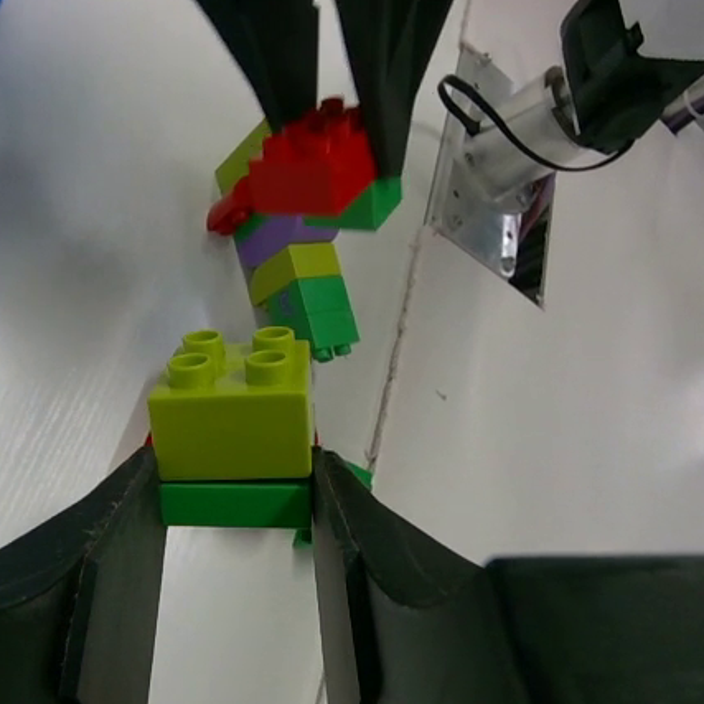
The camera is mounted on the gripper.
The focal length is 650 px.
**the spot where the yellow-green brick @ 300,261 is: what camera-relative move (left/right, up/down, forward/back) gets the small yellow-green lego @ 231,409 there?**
right by 2.4 centimetres / up by 7.0 centimetres / forward by 21.7 centimetres

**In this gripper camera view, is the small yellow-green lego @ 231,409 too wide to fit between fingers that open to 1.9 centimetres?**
yes

